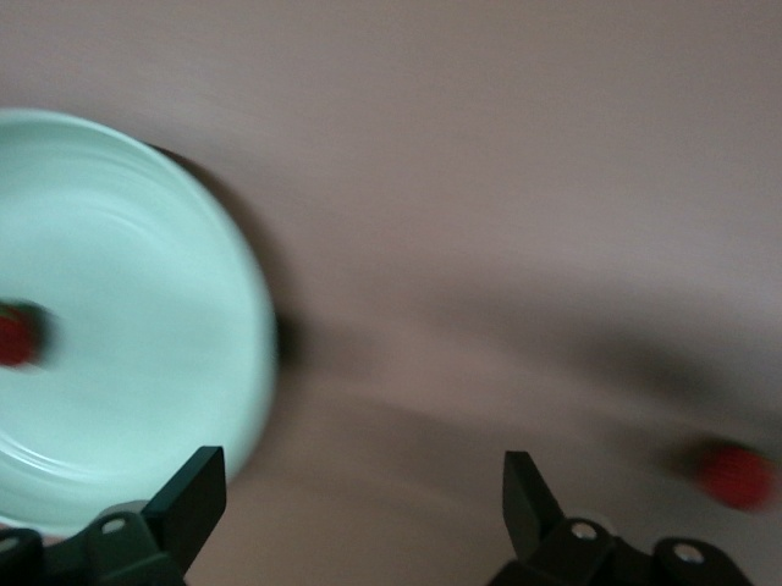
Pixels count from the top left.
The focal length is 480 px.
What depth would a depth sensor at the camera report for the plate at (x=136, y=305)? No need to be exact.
231 mm
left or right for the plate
left
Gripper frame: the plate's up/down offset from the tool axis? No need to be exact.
up 52 mm
